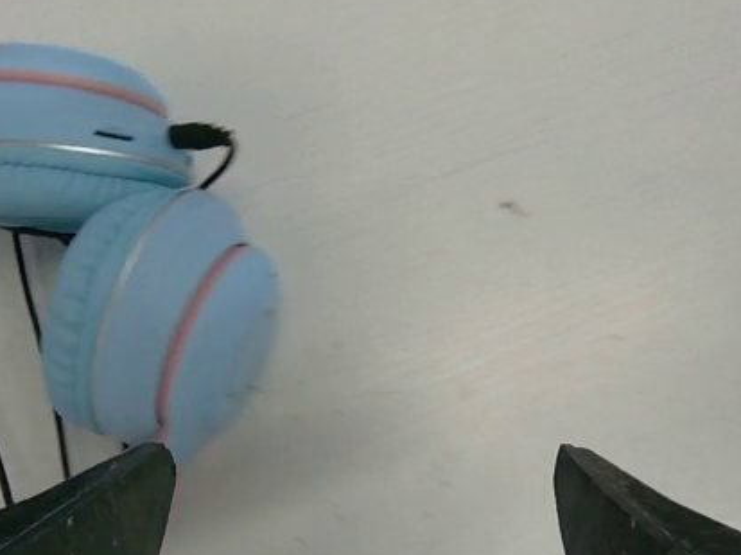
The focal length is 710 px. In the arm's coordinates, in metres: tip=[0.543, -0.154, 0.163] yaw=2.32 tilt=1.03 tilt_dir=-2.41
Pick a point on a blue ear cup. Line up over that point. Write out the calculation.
Blue ear cup: pixel (26, 153)
Where the gripper would land: (364, 473)
Error right in the picture ≈ -0.102 m
Error up in the picture ≈ 0.094 m
Picture right, in the arm's axes = (cos(yaw), sin(yaw)) = (cos(2.32), sin(2.32)) = (-0.681, 0.732)
Picture up, in the arm's axes = (-sin(yaw), cos(yaw)) = (-0.732, -0.681)
Move = error right * picture right + error up * picture up = -0.102 * (-0.681, 0.732) + 0.094 * (-0.732, -0.681) = (0.001, -0.139) m
Goal = tip + move = (0.543, -0.154) + (0.001, -0.139) = (0.544, -0.293) m
Distance to move = sqrt(0.001^2 + (-0.139)^2) = 0.139 m
Lined up to begin with (within 0.02 m)? 0.139 >= 0.02, so no
